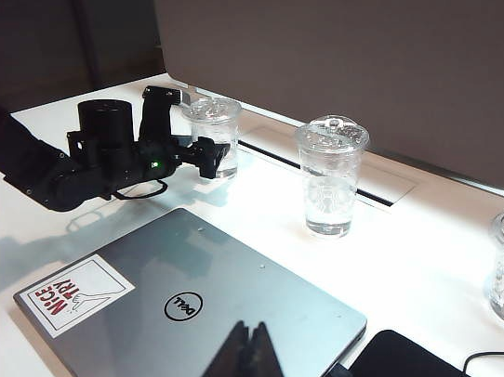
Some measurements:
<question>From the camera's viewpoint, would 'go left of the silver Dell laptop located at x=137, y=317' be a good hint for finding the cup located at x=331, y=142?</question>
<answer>no</answer>
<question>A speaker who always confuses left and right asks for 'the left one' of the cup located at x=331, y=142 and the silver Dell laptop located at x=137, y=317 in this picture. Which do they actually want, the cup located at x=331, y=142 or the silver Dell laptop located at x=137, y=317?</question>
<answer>the cup</answer>
